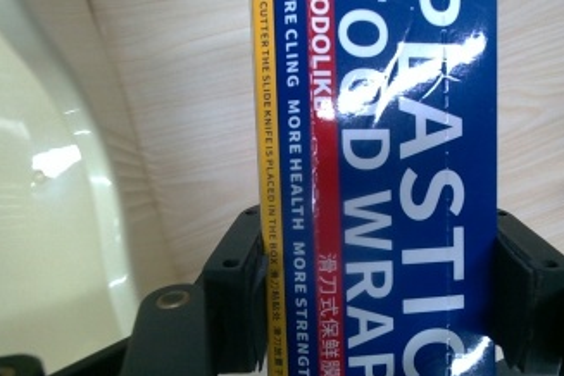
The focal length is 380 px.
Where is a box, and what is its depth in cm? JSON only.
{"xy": [376, 69], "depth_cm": 7.9}
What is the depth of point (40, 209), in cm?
27.5
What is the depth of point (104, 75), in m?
0.256
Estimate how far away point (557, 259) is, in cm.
7.5
